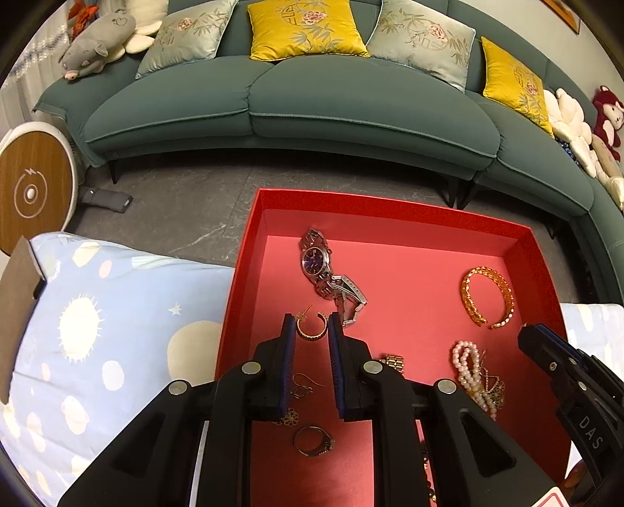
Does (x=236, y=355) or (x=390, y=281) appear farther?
(x=390, y=281)

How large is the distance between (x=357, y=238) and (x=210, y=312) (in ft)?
0.395

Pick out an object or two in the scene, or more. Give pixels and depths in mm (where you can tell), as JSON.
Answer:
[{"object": "gold hoop earring", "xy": [311, 332]}, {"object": "brown card", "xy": [16, 312]}, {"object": "green sofa", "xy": [312, 98], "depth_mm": 471}, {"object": "silver watch", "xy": [326, 273], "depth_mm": 161}, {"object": "red tray", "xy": [250, 250], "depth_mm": 138}, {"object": "ring", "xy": [314, 441]}]

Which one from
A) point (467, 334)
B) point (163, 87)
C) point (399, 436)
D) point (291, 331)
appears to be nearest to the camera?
point (399, 436)

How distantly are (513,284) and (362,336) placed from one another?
16.3cm

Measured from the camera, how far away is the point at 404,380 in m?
0.067

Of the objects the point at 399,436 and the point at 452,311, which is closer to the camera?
the point at 399,436

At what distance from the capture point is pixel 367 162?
2.864 feet

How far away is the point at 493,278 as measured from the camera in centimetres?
17.5

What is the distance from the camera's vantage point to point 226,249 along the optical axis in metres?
0.639

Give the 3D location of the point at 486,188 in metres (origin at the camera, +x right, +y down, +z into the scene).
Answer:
(0.600, -0.254, 0.650)

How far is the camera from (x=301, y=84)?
469mm

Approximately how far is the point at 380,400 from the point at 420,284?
13.0cm

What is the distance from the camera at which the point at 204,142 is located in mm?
593

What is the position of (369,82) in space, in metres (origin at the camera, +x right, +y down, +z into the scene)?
(0.142, -0.456, 0.480)

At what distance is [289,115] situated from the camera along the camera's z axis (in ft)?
1.628

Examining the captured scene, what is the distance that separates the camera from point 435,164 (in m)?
0.591

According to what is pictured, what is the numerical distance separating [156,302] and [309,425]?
13.5 centimetres
